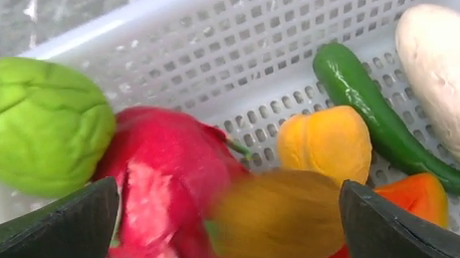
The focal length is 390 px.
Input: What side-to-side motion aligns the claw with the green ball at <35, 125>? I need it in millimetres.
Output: From here, 85 millimetres to the left.
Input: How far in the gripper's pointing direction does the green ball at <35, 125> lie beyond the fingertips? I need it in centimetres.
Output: Roughly 3.3 centimetres ahead of the tips.
